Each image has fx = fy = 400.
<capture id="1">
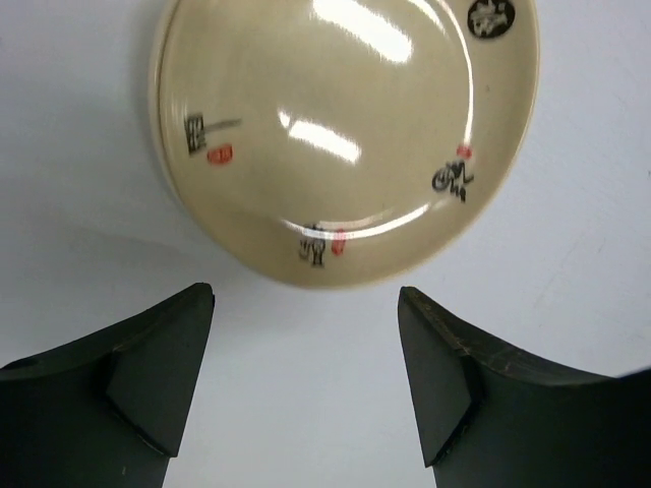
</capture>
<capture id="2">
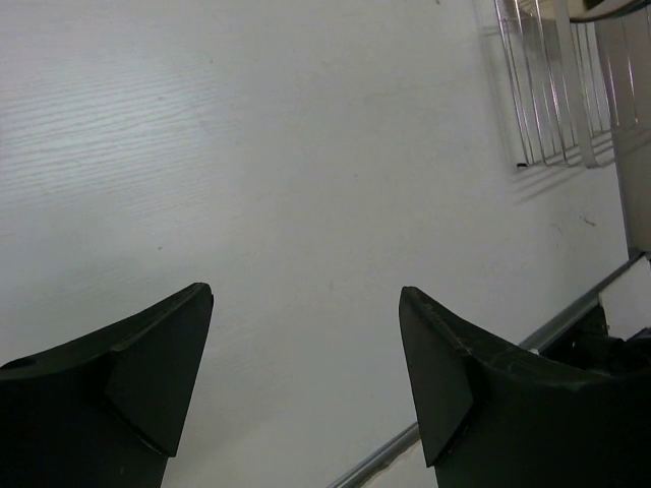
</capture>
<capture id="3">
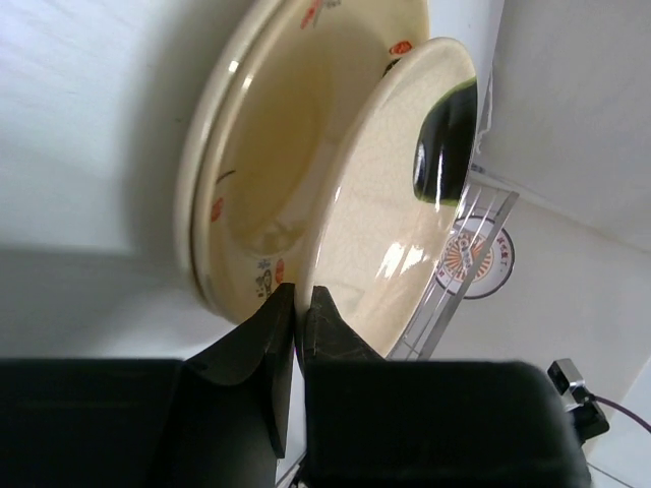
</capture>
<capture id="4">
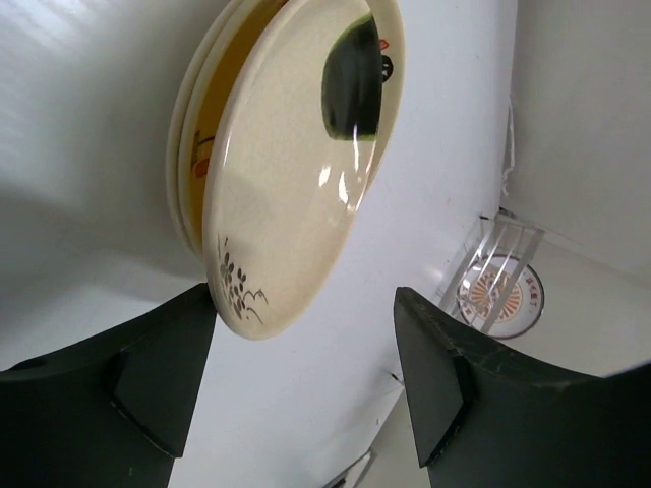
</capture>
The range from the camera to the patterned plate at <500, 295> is 29.3 inches.
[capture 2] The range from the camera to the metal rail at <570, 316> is 25.6 inches.
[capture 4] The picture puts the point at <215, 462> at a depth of 12.5 inches.
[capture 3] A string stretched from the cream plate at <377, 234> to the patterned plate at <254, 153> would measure 3.2 inches.
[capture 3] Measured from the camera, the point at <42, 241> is 3.7 inches away.
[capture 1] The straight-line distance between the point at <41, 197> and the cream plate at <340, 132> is 4.6 inches.
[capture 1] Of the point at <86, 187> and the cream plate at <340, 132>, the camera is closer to the point at <86, 187>.
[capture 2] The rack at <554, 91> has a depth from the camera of 24.2 inches.
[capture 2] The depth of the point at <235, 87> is 14.2 inches.
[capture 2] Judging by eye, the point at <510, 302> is 22.3 inches from the camera.
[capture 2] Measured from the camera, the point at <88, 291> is 12.0 inches away.
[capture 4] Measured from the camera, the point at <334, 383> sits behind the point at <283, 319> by 11.6 inches.
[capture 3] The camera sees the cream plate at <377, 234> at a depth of 7.8 inches.
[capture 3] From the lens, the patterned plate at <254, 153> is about 5.6 inches away.
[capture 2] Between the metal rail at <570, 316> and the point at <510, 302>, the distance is 6.6 inches.
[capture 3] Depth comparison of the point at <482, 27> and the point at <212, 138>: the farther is the point at <482, 27>.
